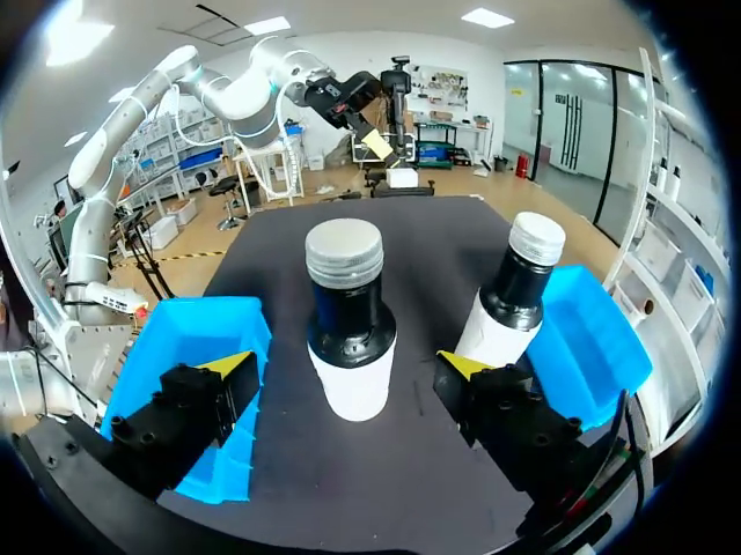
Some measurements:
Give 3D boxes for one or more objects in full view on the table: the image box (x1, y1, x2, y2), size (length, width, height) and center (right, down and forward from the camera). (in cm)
- black and white bottle: [306, 219, 396, 422]; [4.9, 4.9, 19.6]; [-1.1, 6.4, 17.0] cm

